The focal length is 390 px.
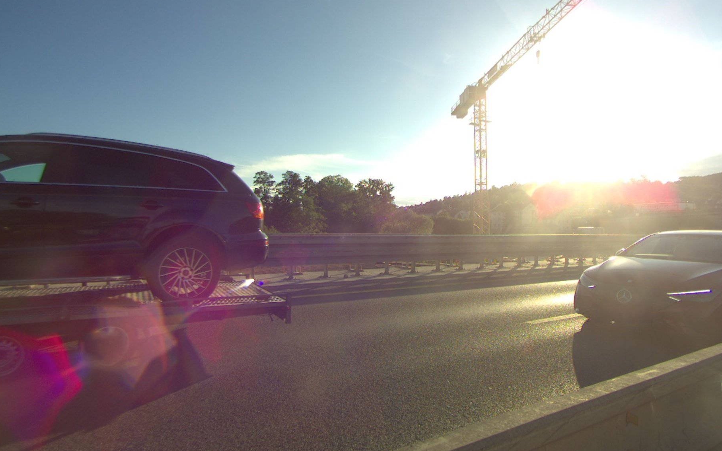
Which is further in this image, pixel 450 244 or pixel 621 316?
pixel 450 244

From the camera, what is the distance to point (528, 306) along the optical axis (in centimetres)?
713

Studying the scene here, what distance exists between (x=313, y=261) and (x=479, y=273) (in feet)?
25.3

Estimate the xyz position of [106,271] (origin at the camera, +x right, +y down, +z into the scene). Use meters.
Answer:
(-2.56, 0.45, 3.95)

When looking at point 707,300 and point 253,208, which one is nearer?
point 253,208

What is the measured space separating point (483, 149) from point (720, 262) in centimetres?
6639

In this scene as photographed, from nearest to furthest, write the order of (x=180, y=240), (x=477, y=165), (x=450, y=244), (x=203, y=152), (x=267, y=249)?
(x=180, y=240), (x=203, y=152), (x=267, y=249), (x=450, y=244), (x=477, y=165)

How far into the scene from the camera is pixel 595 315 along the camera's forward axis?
256 inches

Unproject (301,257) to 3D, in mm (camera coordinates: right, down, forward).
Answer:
(-782, 409, 5143)

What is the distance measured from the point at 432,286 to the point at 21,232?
7.57 meters

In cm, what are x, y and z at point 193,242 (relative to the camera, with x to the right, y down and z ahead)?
(-187, 18, 437)

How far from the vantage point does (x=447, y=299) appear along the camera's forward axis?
7.63 m

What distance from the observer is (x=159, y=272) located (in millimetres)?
4302

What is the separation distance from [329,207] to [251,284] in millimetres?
1549

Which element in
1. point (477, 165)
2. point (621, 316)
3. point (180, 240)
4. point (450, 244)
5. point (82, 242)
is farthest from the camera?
point (477, 165)

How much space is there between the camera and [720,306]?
5314 millimetres

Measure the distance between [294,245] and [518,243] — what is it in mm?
11495

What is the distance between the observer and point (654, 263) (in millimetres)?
5704

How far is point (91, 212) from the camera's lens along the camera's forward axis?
393 centimetres

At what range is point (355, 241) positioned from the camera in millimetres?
10901

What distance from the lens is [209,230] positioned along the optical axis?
4431 mm

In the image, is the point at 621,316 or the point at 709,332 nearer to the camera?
the point at 709,332

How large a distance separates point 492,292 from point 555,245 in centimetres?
838
